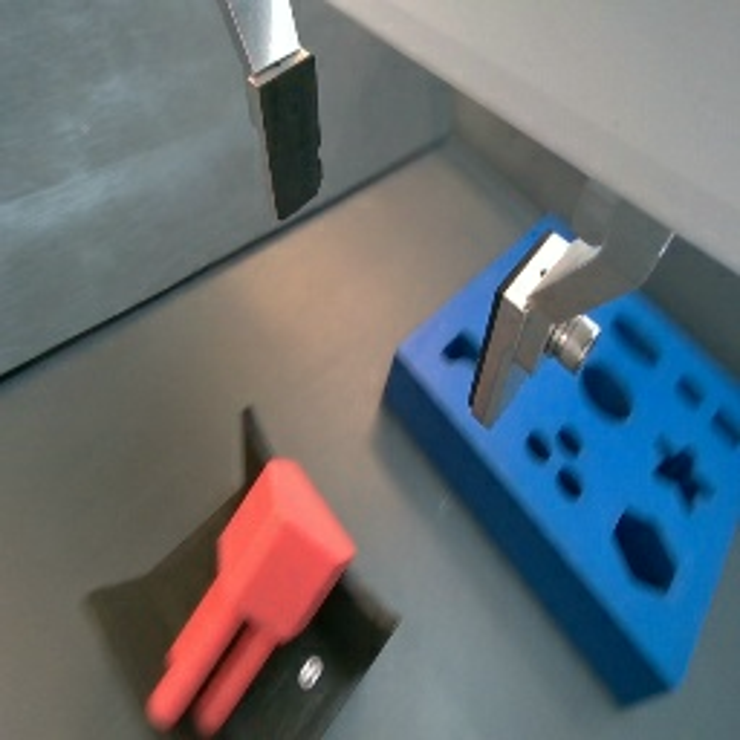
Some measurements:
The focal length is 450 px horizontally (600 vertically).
Is distance camera to pixel (472, 359) smaller than 0.2 metres? Write 1 for yes and 0 for no.
Answer:
0
Report the depth value at pixel (215, 622).
Answer:
0.208 metres
Pixel (137, 145) to pixel (267, 47), how far?
Answer:
0.269 metres
